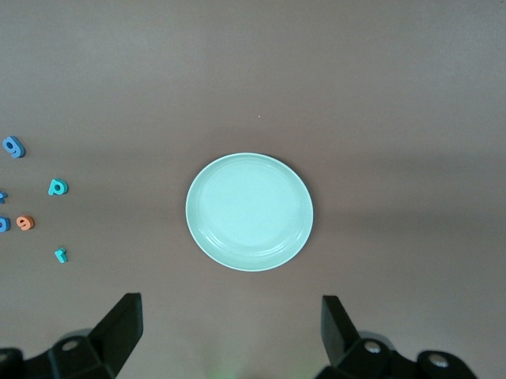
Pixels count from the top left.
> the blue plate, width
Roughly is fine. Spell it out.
twenty centimetres
